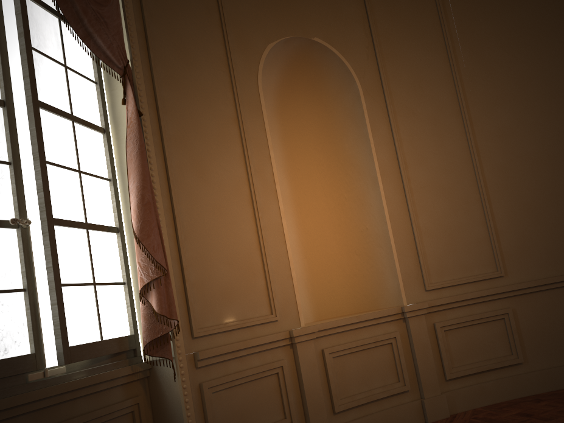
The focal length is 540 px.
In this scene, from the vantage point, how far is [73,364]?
2.75 m

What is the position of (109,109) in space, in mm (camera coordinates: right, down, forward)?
(-1079, -640, 3462)

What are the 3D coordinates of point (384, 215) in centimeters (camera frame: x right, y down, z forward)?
(83, 3, 432)

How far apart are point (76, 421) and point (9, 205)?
1102 millimetres

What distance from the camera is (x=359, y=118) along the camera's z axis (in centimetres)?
451

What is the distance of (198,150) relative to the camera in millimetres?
3583

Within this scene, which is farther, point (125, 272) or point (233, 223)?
point (233, 223)

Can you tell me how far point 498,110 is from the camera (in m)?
4.63

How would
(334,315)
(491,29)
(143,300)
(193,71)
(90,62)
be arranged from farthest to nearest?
(491,29), (334,315), (193,71), (90,62), (143,300)

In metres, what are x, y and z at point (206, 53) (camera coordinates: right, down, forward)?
(-0.53, -1.11, 3.84)

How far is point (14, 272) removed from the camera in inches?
102

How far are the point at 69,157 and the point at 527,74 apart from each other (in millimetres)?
3797

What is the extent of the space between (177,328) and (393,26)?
10.6ft

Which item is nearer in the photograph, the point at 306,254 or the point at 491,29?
the point at 306,254

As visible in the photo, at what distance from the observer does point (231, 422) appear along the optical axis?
323 centimetres

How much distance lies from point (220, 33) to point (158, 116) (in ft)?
3.14

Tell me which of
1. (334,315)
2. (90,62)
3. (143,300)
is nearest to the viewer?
(143,300)

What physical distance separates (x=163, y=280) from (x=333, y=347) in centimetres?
141

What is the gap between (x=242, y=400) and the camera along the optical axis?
3.32 metres

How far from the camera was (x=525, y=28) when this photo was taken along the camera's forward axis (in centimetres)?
472

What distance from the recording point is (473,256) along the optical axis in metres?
4.40

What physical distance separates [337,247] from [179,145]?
1.71m
